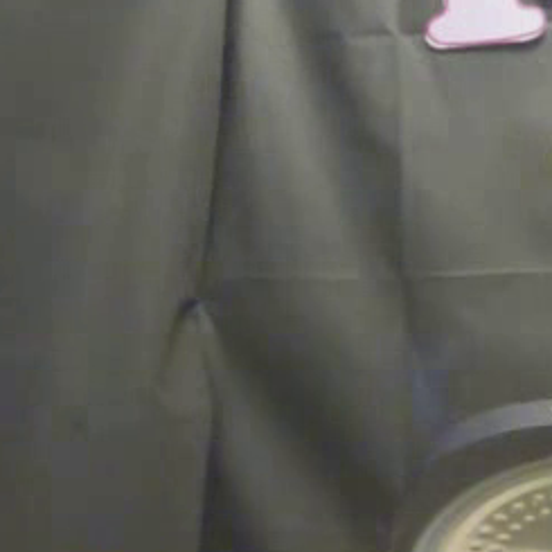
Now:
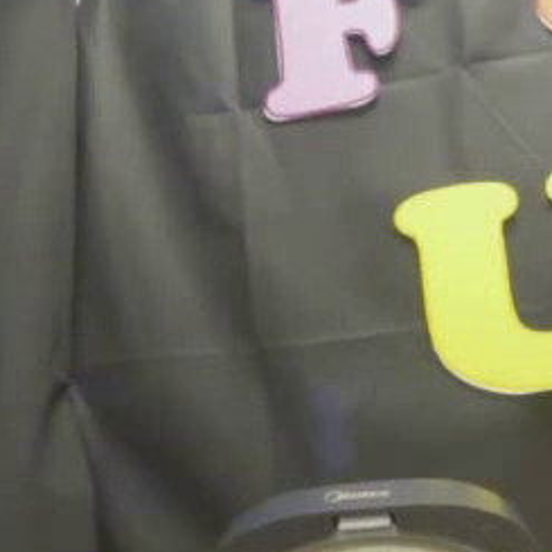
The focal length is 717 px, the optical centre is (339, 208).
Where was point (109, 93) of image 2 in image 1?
[263, 12]
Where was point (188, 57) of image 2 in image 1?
out of view
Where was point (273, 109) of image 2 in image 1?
[436, 36]
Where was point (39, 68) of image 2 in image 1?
out of view
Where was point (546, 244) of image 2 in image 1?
out of view
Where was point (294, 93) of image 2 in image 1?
[457, 22]
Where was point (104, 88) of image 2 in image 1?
[259, 7]
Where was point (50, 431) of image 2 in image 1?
[171, 349]
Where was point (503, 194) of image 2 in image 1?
out of view
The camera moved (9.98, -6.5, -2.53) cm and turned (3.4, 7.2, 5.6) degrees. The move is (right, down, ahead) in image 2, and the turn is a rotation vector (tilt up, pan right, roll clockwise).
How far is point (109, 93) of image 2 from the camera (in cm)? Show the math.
Same point in image 1: (263, 12)
Lens distortion: too large to triangulate
Estimated depth: about 128.8 cm
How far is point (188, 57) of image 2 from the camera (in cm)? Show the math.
Same point in image 1: out of view, so can't triangulate
Estimated depth: about 126.2 cm
